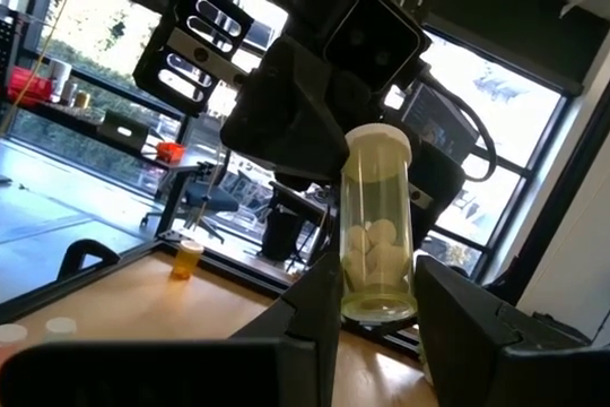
<question>Tool tip moves 0.02 meters along its heading. Still short of the white cap at pixel x=374, y=129 afterwards?</question>
<answer>yep</answer>
<question>For this frame, decide whether the end effector is aligned with the white cap at pixel x=374, y=129 to within 0.02 meters.</question>
<answer>nope</answer>
